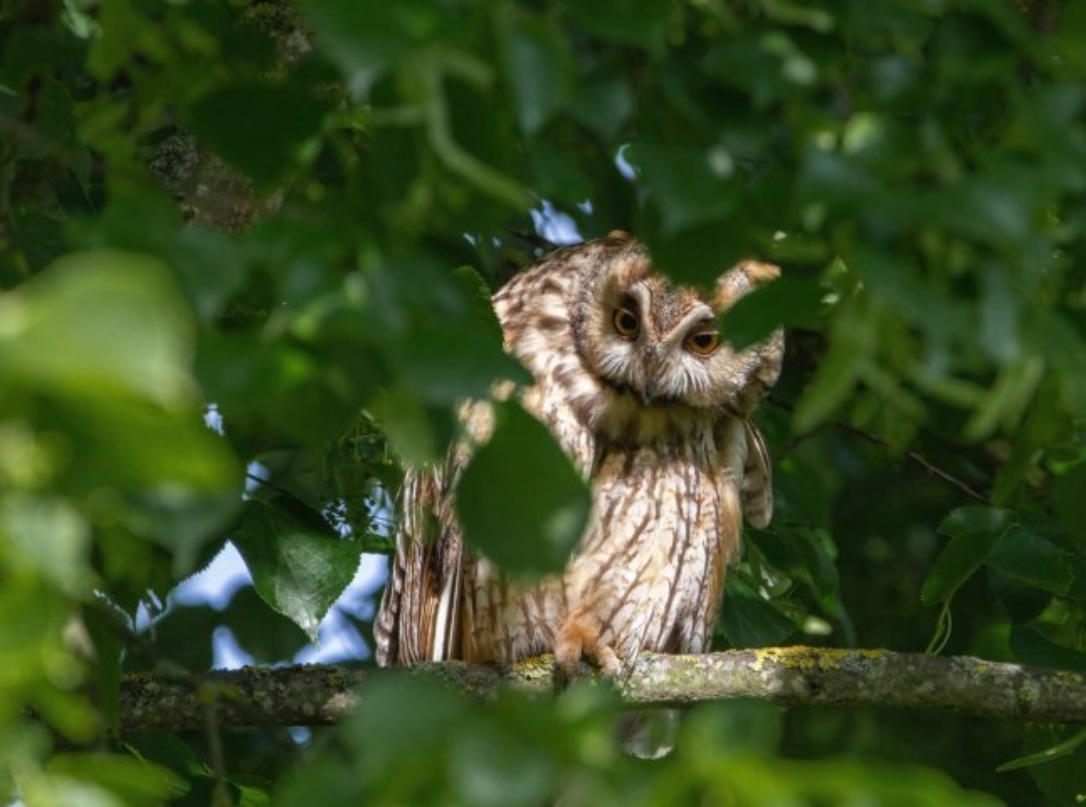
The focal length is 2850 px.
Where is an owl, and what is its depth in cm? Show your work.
Pixel: (631, 459)
Edges: (493, 661), (748, 261)
Span in the image = √((748 - 493)² + (661 - 261)²) = 474 px
Real span ≈ 32.0 cm
Depth = focal length · real span / span in the image = 2850 · 32.0 / 474 = 192.4 cm
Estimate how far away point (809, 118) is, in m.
1.220
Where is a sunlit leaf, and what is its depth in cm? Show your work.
Pixel: (295, 560)
Edges: (253, 501), (330, 606)
Span in the image = √((330 - 253)² + (606 - 501)²) = 130 px
Real span ≈ 7.5 cm
Depth = focal length · real span / span in the image = 2850 · 7.5 / 130 = 164.4 cm
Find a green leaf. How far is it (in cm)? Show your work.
Pixel: (523, 496)
Edges: (506, 404), (537, 574)
Span in the image = √((537 - 506)² + (574 - 404)²) = 173 px
Real span ≈ 7.2 cm
Depth = focal length · real span / span in the image = 2850 · 7.2 / 173 = 118.6 cm
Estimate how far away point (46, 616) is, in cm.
105.9
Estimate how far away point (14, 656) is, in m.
1.055
